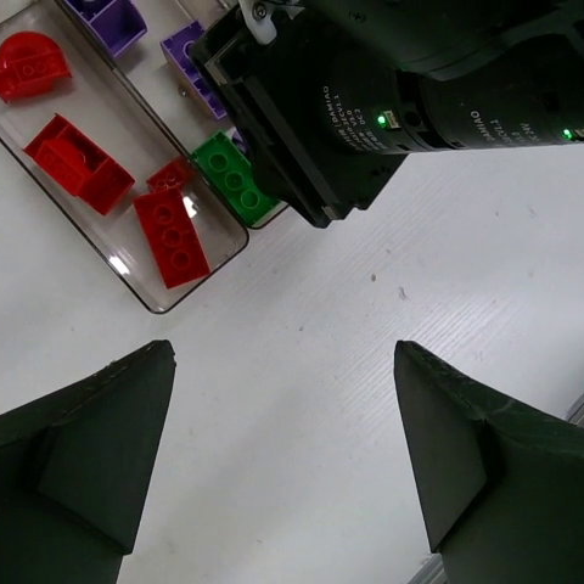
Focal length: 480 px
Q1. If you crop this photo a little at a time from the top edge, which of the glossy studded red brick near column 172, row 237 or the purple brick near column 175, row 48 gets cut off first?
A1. the purple brick

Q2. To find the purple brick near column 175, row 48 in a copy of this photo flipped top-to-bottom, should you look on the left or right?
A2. left

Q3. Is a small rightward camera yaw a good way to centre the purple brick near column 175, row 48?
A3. no

